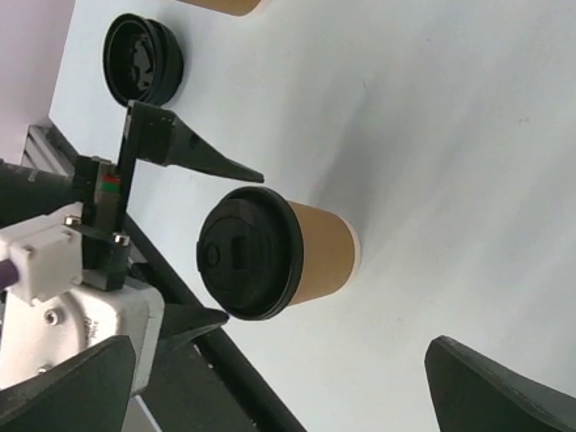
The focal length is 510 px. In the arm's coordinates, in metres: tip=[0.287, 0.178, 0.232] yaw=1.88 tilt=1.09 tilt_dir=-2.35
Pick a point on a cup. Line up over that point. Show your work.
Cup: at (272, 253)
Spot straight below the gripper: (525, 316)
Gap right in the picture: about -0.118 m
Gap up in the picture: about 0.040 m
Picture right, in the arm's axes = (cos(yaw), sin(yaw)) = (cos(1.88), sin(1.88)) = (-0.304, 0.953)
Picture up, in the arm's axes = (-sin(yaw), cos(yaw)) = (-0.953, -0.304)
Move = gap right * picture right + gap up * picture up = -0.118 * (-0.304, 0.953) + 0.040 * (-0.953, -0.304) = (-0.002, -0.125) m
Target = tip + move = (0.287, 0.178) + (-0.002, -0.125) = (0.285, 0.053) m
Distance to move = sqrt((-0.002)^2 + (-0.125)^2) = 0.125 m
Lined up before the move (within 0.02 m)? 0.125 >= 0.02, so no
